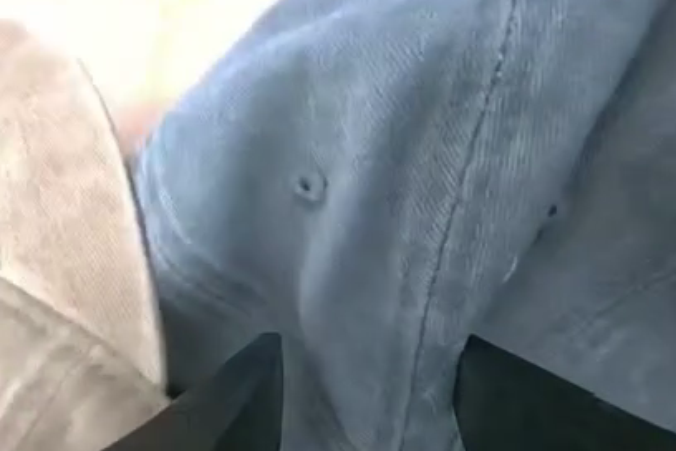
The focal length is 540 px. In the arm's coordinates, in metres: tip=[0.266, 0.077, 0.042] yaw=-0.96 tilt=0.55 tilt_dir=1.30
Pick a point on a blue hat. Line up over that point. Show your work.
Blue hat: at (522, 201)
Where the gripper would land: (358, 349)
Offset right in the image ~ 0.032 m
Offset up in the image ~ 0.028 m
Image right, in the arm's axes = (cos(yaw), sin(yaw)) = (cos(-0.96), sin(-0.96)) = (0.574, -0.819)
Image up, in the arm's axes = (-sin(yaw), cos(yaw)) = (0.819, 0.574)
Move = offset right * image right + offset up * image up = 0.032 * (0.574, -0.819) + 0.028 * (0.819, 0.574) = (0.041, -0.010) m
Goal = tip + move = (0.266, 0.077) + (0.041, -0.010) = (0.307, 0.067) m
Length of the move = sqrt(0.041**2 + (-0.010)**2) = 0.042 m
Lined up before the move (within 0.02 m)? 0.042 >= 0.02, so no
